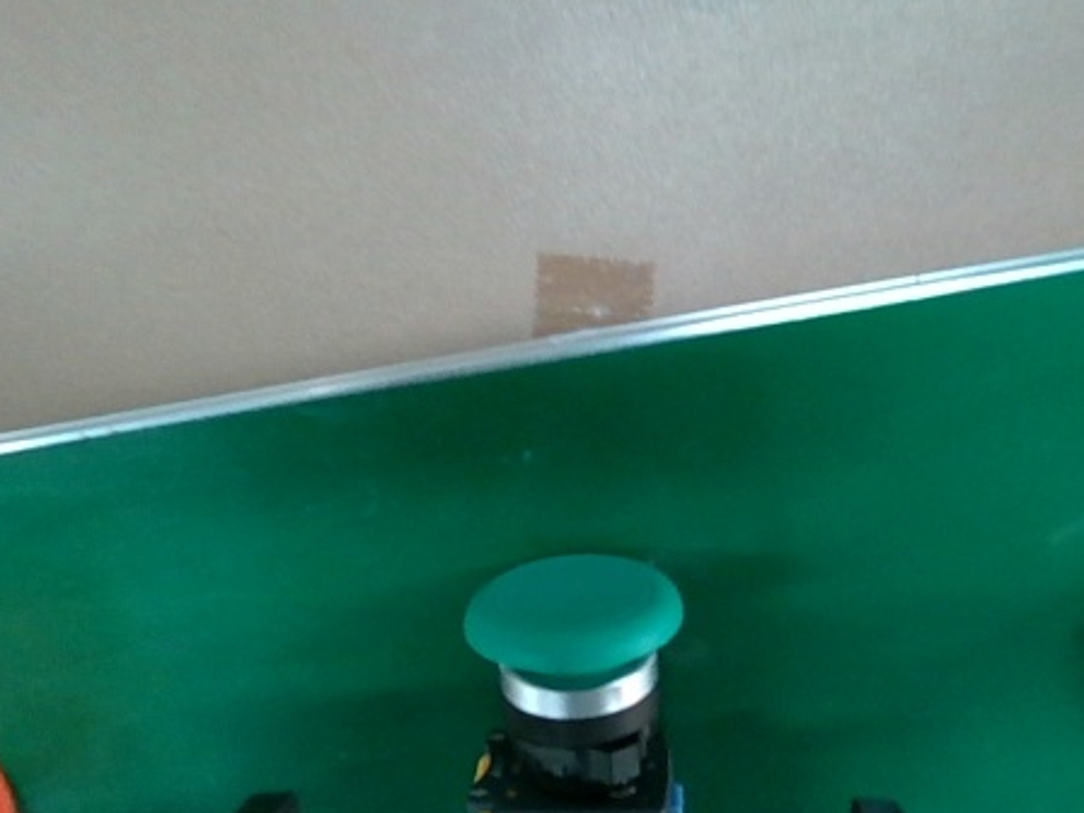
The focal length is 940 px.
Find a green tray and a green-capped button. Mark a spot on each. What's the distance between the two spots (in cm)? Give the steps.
Green tray: pixel (920, 492), depth ≈ 17.7 cm
Green-capped button: pixel (567, 618), depth ≈ 16.7 cm
Gap in the image plane ≈ 6.9 cm
Depth gap = 17.7 − 16.7 = 1.0 cm
Straight-line distance = √(gap in the image plane² + depth gap²) = √(6.9² + 1.0²) = 7.0 cm
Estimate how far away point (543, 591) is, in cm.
17.4
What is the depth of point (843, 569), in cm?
18.0
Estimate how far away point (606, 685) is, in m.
0.161
